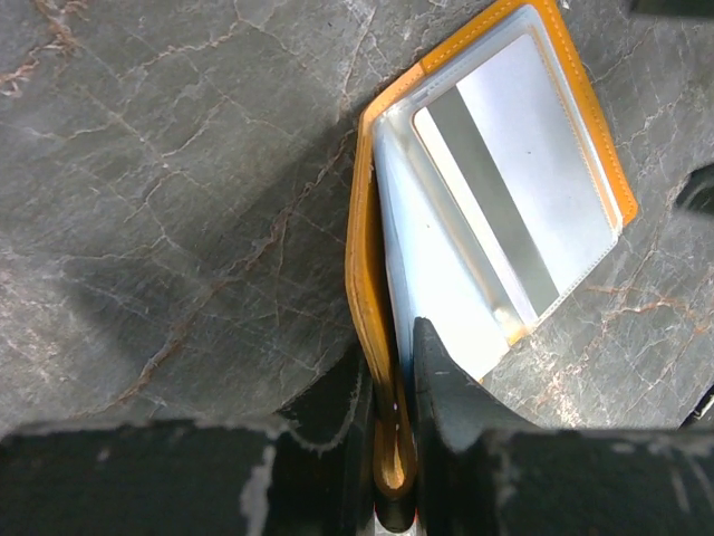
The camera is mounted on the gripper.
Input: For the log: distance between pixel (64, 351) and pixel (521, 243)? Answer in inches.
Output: 5.3 in
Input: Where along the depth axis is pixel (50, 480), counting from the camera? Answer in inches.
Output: 1.3 in
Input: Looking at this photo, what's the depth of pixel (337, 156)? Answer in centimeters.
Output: 14.3 cm
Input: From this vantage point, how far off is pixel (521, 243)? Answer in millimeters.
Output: 162 mm
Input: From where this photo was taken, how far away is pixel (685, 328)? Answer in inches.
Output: 9.3 in
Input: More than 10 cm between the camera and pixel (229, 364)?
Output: Yes
